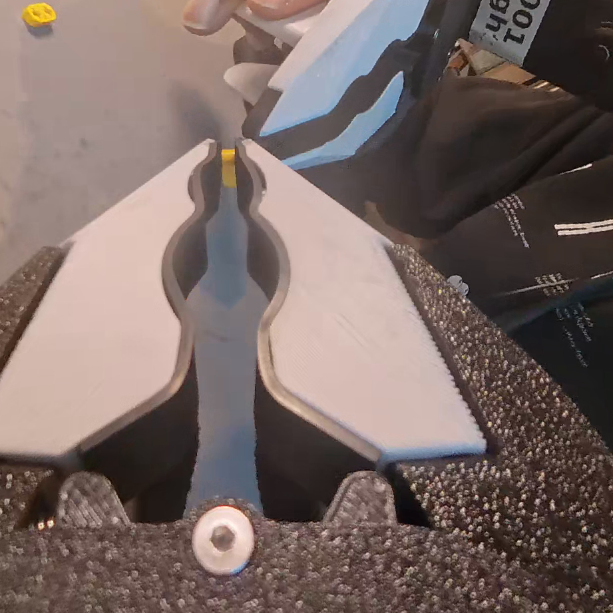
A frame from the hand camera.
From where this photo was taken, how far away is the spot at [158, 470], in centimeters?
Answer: I'd estimate 7.6 cm.
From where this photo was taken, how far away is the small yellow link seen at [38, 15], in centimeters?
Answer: I'd estimate 17.9 cm.
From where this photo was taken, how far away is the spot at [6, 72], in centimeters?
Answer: I'd estimate 16.0 cm.
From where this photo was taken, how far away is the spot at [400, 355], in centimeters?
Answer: I'd estimate 8.2 cm.
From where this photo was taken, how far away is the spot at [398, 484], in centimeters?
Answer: I'd estimate 6.9 cm.
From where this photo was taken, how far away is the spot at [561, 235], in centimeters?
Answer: I'd estimate 31.8 cm.
